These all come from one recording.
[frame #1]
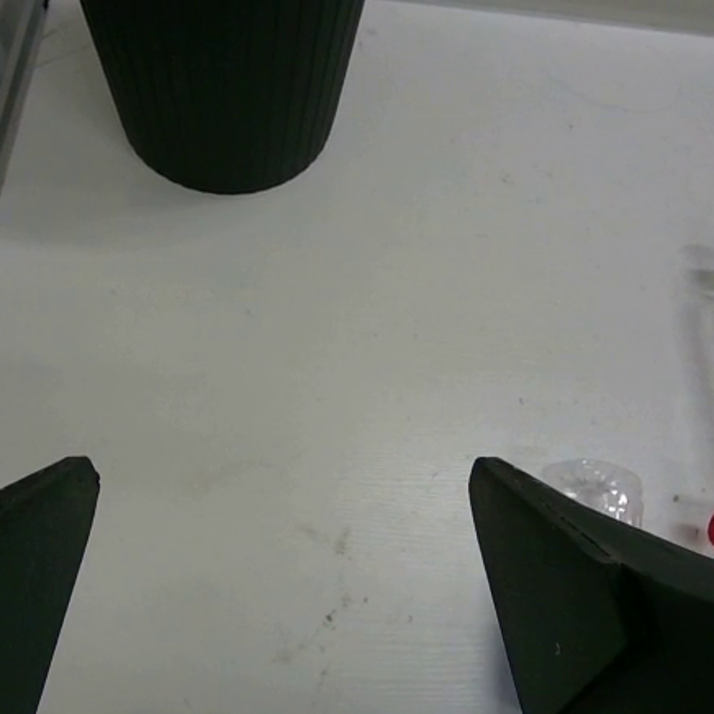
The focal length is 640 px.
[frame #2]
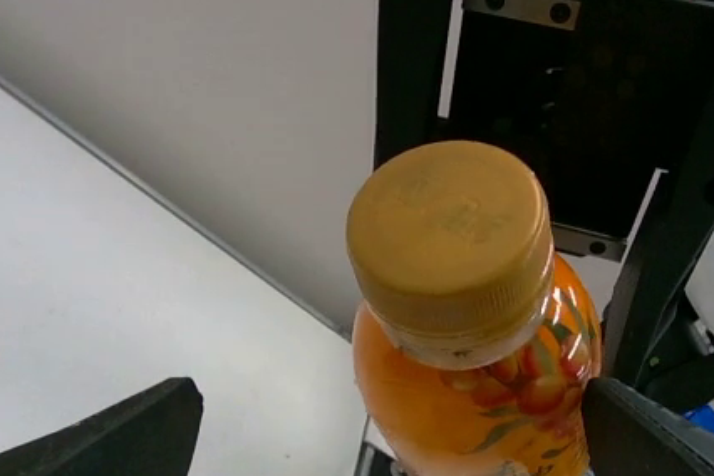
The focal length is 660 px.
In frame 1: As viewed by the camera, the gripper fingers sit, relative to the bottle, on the left.
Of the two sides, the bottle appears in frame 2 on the right.
